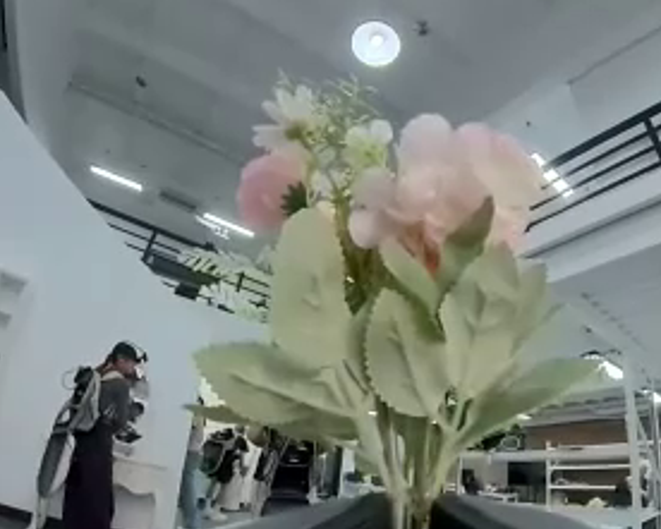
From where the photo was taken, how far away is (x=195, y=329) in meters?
3.593

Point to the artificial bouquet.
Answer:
[396,264]

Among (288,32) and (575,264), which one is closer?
(575,264)

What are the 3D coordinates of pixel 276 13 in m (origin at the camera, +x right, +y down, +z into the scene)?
(-0.840, -3.367, 4.581)

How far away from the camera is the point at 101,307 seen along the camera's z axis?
3.135 meters

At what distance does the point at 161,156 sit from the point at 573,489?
10760 millimetres

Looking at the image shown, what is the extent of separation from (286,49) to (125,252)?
352.3 cm

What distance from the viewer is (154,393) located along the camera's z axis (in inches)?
121.50

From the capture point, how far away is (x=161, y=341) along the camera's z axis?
3344 mm

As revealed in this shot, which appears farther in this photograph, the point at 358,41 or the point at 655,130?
the point at 358,41

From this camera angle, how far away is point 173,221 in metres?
9.069

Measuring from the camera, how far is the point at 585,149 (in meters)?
2.555

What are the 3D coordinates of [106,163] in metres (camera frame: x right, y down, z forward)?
(-5.093, -2.315, 7.954)

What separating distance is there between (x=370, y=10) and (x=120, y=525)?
231.92 inches

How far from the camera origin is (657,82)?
2341 millimetres

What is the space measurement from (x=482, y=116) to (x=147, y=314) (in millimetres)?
4291

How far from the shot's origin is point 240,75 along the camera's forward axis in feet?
18.190

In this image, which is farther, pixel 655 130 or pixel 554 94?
pixel 554 94
